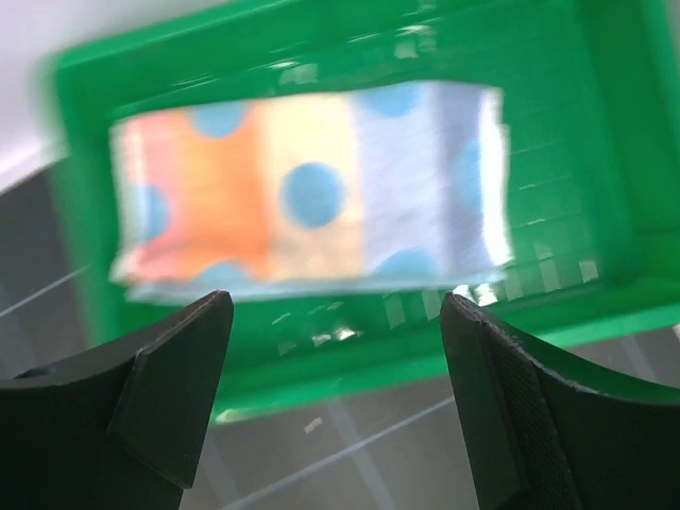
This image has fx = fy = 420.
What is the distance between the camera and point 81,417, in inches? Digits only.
2.6
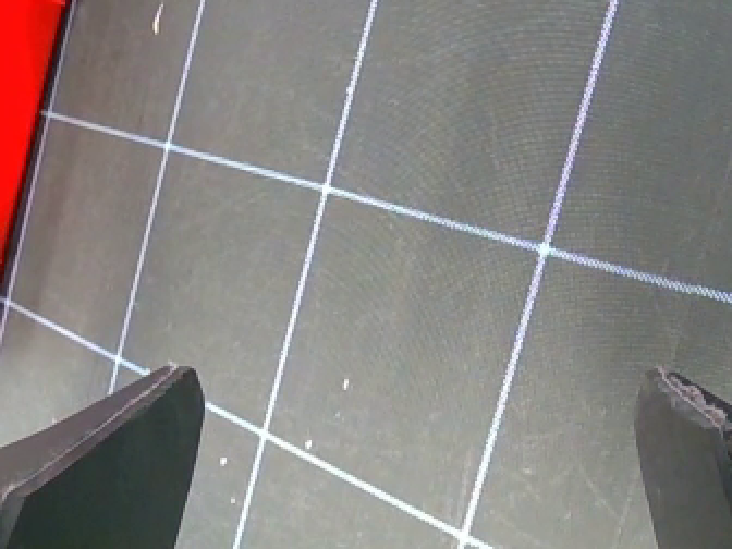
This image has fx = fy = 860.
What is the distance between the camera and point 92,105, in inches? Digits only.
18.1
